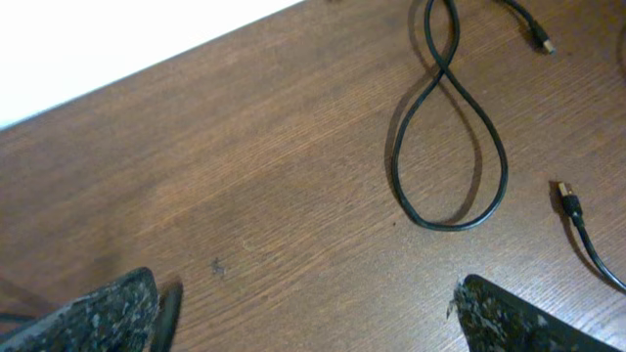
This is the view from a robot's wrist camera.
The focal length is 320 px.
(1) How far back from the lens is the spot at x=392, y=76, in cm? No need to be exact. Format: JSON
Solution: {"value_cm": 32}
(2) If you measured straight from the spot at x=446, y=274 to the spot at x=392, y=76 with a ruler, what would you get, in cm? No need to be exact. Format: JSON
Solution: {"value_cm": 19}
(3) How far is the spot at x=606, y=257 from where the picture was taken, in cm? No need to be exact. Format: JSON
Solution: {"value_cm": 28}
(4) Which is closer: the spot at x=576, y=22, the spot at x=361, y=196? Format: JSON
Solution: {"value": "spot at x=361, y=196"}
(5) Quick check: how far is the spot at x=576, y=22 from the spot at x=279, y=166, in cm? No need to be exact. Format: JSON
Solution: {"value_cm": 37}
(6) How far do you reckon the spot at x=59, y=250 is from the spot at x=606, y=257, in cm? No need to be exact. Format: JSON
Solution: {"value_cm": 47}
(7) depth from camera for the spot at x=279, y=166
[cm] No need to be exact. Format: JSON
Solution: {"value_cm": 29}
